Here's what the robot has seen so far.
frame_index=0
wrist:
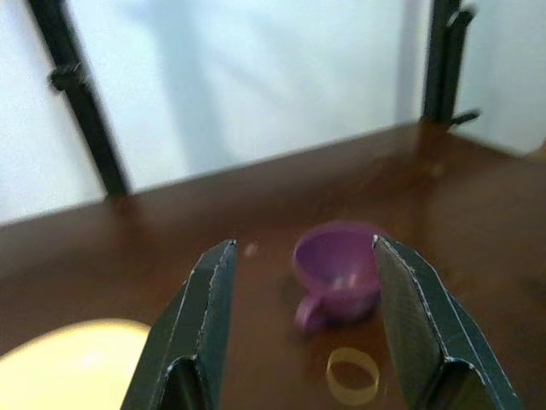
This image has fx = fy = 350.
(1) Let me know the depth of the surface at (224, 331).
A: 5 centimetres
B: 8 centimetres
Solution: B
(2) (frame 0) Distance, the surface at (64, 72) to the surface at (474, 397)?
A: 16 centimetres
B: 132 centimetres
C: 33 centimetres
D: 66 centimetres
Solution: D
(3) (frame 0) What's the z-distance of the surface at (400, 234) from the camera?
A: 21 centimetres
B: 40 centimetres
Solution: B
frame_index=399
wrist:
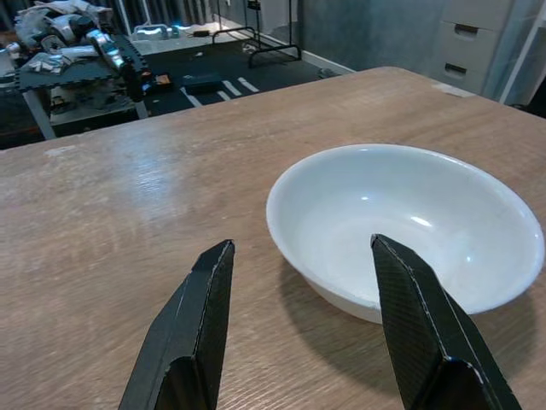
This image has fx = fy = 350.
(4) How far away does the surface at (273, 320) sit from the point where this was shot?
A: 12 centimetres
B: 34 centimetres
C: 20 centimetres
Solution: C
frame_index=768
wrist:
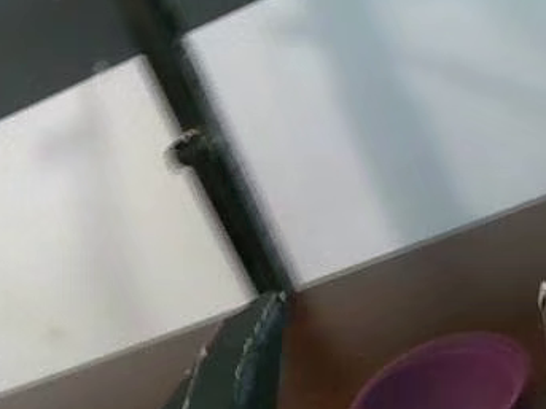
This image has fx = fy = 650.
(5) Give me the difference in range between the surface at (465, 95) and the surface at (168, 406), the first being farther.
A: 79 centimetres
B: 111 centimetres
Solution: A
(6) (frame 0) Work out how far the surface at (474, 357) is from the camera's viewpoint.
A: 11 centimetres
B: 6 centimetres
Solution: B
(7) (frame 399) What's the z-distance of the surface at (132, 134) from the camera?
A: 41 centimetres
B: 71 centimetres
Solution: A
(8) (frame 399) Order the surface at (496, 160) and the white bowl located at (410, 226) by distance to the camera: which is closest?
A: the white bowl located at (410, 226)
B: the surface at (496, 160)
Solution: A
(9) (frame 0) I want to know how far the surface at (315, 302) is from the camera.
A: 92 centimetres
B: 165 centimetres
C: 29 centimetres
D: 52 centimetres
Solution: C
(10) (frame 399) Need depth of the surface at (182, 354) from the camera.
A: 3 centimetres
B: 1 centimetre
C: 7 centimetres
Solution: C
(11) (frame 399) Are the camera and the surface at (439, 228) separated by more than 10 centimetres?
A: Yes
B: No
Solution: A
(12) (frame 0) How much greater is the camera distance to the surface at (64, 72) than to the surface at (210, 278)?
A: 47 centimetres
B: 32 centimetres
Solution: A
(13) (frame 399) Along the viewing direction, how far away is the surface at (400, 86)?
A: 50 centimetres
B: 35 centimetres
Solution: A
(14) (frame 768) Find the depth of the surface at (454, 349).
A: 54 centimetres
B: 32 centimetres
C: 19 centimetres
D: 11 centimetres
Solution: B
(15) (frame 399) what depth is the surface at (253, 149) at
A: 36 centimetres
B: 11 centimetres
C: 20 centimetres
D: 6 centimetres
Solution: A
